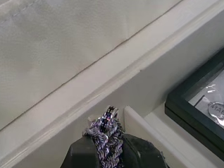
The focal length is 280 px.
Q: Depth reading at the surface at (x=99, y=147)? Answer in millimeters.
A: 87
Q: Depth reading at the surface at (x=181, y=144)? Answer in millimeters.
A: 186
Q: Depth reading at the surface at (x=60, y=34)? Answer in millimeters.
A: 140
